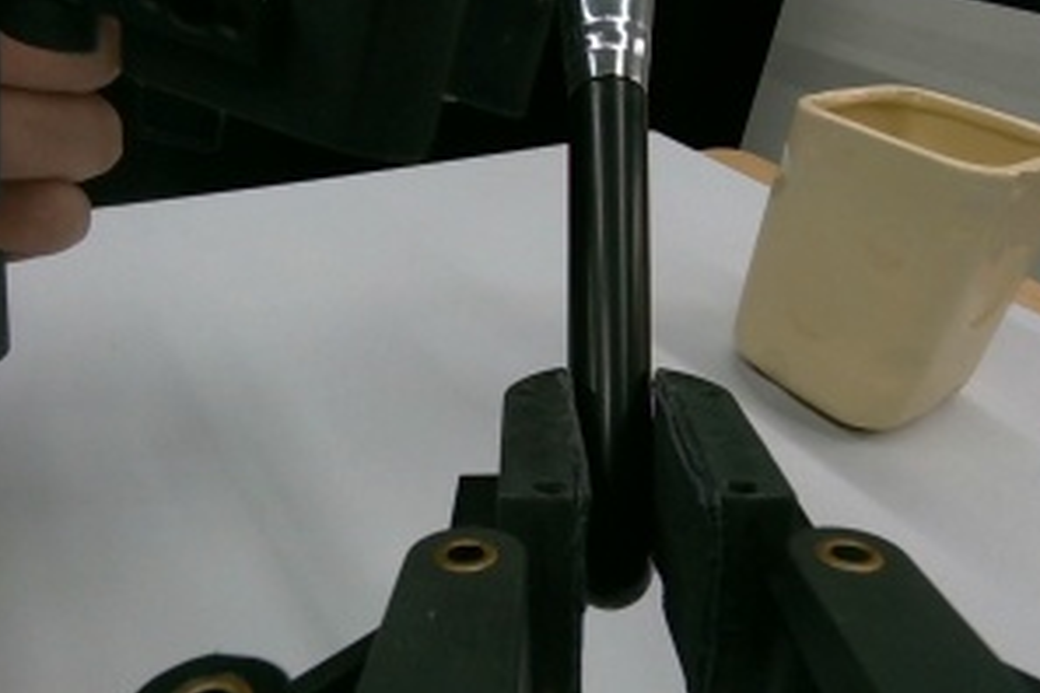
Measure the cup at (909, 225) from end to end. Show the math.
Actual span ≈ 13.4 cm
Edges: (845, 420), (952, 98)
Span in the image = √((952 - 845)² + (420 - 98)²) = 339 px
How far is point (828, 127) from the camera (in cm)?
26.0
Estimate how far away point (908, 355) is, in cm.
26.8
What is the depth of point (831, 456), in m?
0.286
